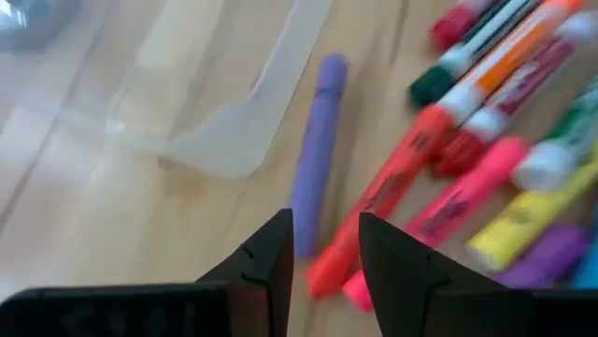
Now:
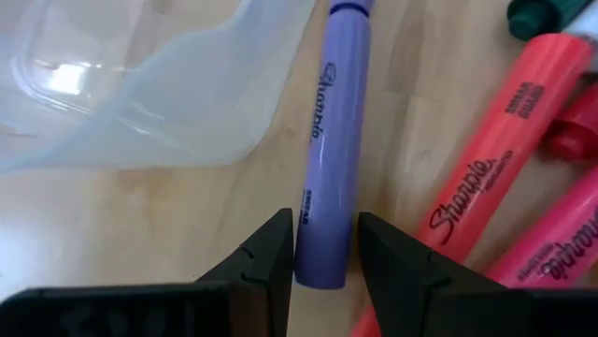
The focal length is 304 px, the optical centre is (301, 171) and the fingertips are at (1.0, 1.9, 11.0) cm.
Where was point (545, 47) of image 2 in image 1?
[428, 113]
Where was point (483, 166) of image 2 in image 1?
[394, 176]
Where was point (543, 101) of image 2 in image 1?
[428, 142]
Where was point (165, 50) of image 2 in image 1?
[209, 119]
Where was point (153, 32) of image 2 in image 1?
[196, 101]
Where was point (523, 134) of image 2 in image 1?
[416, 159]
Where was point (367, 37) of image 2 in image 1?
[336, 110]
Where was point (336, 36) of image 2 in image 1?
[318, 109]
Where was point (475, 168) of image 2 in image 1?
[389, 178]
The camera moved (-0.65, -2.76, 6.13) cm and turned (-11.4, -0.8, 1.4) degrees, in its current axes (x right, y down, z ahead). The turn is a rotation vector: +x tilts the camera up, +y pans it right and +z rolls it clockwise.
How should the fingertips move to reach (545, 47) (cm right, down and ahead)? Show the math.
In image 1: (428, 113)
Lens distortion: small
Without the rotation = (428, 113) rotated by (11.4, 0.8, -1.4) degrees = (439, 43)
Disparity in x = 439 - 545 = -106 px
Pixels from centre = 439 - 301 = 138 px
Depth = (focal length × move right - pixels from centre × move ahead) / disparity = (304 × (-0.65) - 138 × 6.13) / (-106) = (-197.6 - 845.94) / (-106) = -1043.54 / (-106) = 9.8 cm
Right of the camera ≈ 8.0 cm
Down from the camera ≈ -4.1 cm
From the fingertips = (right, down, depth) - fingertips = (8.0, -4.1, 9.8) - (1.0, 1.9, 11.0) = (7.0, -6.0, -1.2) cm
Between the fingers? no
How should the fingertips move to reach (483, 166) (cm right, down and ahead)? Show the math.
In image 1: (394, 176)
Lens distortion: small
Without the rotation = (394, 176) rotated by (11.4, 0.8, -1.4) degrees = (400, 112)
Disparity in x = 400 - 483 = -83 px
Pixels from centre = 400 - 301 = 99 px
Depth = (focal length × move right - pixels from centre × move ahead) / disparity = (304 × (-0.65) - 99 × 6.13) / (-83) = (-197.6 - 606.87) / (-83) = -804.47 / (-83) = 9.7 cm
Right of the camera = (x - centre x) × depth / focal length = (483 - 301) × 9.7 / 304 = 5.8 cm
Down from the camera = (y - centre y) × depth / focal length = (166 - 171) × 9.7 / 304 = -0.2 cm
From the fingertips = (right, down, depth) - fingertips = (5.8, -0.2, 9.7) - (1.0, 1.9, 11.0) = (4.8, -2.1, -1.3) cm
Between the fingers? no
